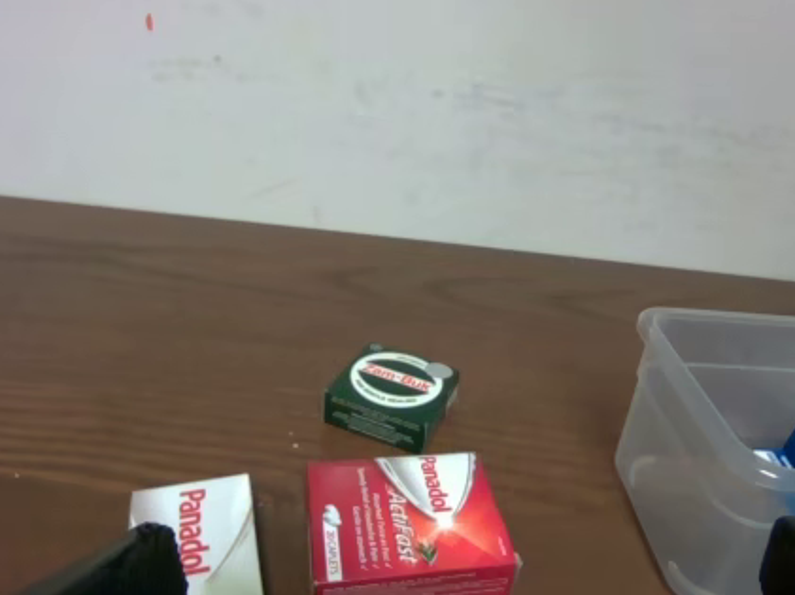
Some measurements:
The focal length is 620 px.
| gripper nearer the red box @ (412, 554) vs the green box @ (391, 393) | The red box. |
